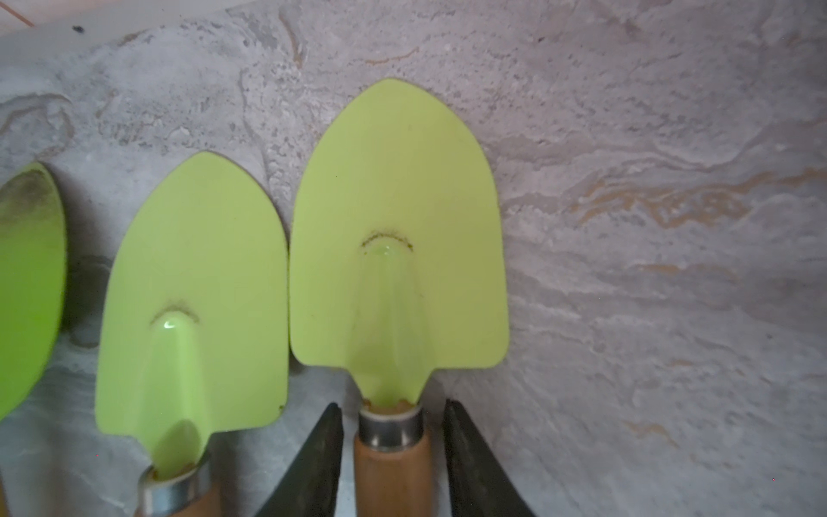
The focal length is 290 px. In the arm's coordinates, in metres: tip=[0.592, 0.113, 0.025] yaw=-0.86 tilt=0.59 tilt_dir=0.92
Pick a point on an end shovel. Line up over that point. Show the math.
End shovel: at (398, 233)
Spot straight below the gripper: (398, 420)
Gap right in the image ≈ 0.001 m
Gap up in the image ≈ 0.056 m
Image right, in the arm's axes = (cos(yaw), sin(yaw)) = (cos(-0.86), sin(-0.86)) = (0.652, -0.758)
Image up, in the arm's axes = (-sin(yaw), cos(yaw)) = (0.758, 0.652)
Move = gap right · image right + gap up · image up = 0.001 · (0.652, -0.758) + 0.056 · (0.758, 0.652) = (0.043, 0.036) m
Goal = tip + move = (0.592, 0.113) + (0.043, 0.036) = (0.635, 0.149) m
Length of the move = √(0.043² + 0.036²) = 0.056 m
Lined up before moving (within 0.02 m)? 0.056 ≥ 0.02, so no
